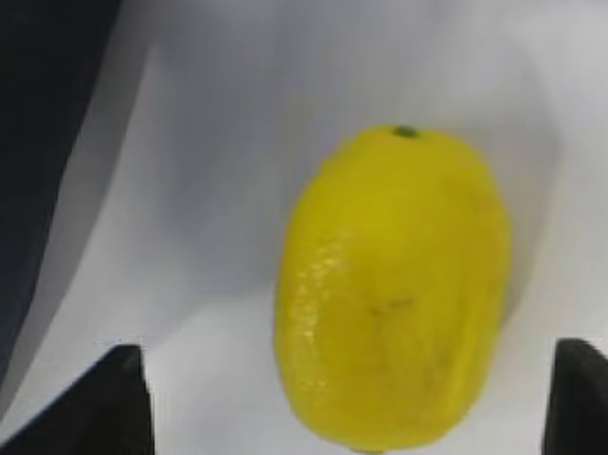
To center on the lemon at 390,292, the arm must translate right.
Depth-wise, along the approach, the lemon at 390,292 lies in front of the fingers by 0.049 m.
